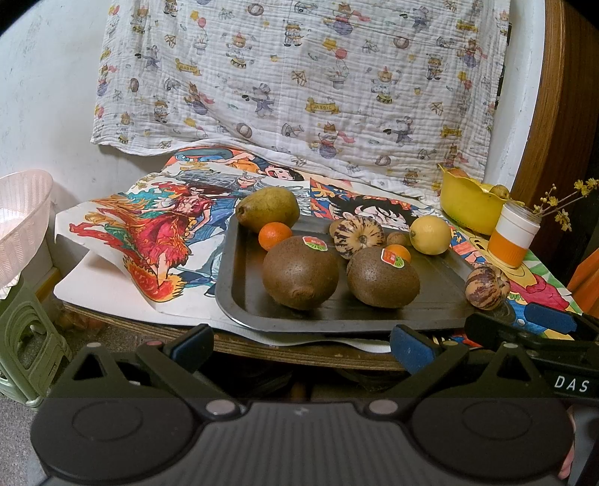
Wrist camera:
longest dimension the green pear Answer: About 6.9 cm.
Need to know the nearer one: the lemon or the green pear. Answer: The green pear.
